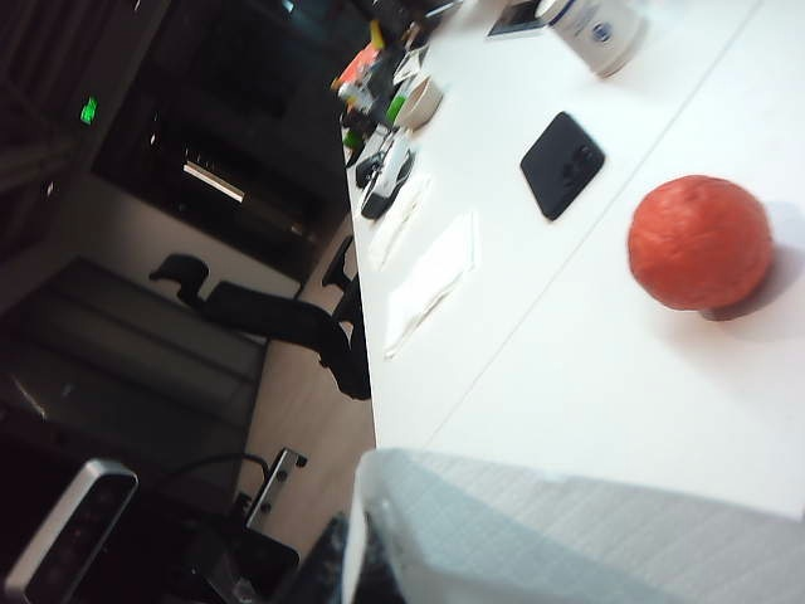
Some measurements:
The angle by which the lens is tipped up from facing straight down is 72°.
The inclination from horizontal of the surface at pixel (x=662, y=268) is 54°.
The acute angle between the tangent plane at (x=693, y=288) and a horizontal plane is 80°.
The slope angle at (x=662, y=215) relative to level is 12°.
